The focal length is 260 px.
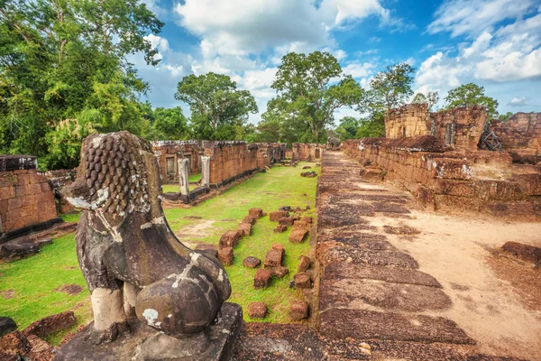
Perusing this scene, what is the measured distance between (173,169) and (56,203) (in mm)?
7480

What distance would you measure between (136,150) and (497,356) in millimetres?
2198

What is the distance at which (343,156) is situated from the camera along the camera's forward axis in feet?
52.0

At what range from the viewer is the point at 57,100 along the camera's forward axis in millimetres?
11492

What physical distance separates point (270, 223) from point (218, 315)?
18.3ft

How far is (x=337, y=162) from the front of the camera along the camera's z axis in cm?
1106

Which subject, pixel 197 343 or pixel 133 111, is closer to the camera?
pixel 197 343

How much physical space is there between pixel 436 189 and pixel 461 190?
300 millimetres

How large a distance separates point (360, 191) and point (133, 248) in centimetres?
436

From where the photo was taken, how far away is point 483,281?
2.03 m

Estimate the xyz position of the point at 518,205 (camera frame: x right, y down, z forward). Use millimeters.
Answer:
(3258, 325, 3467)

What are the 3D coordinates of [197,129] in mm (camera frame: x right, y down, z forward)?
(-8731, -6128, 31797)

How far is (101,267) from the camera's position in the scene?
1.44 metres

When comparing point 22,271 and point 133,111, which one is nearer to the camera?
point 22,271

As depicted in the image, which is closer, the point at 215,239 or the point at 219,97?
the point at 215,239

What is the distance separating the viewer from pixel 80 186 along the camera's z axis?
1.35 m

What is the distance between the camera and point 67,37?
11.8 metres

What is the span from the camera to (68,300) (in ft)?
12.4

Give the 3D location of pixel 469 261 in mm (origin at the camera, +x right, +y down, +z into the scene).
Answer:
(1751, 711, 2328)

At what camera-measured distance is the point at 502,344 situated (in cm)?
143

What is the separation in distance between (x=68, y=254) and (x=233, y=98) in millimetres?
30616

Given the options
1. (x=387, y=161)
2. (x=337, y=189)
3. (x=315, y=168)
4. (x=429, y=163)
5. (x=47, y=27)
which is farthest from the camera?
(x=315, y=168)

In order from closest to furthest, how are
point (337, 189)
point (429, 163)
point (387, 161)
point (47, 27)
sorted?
point (429, 163)
point (337, 189)
point (387, 161)
point (47, 27)
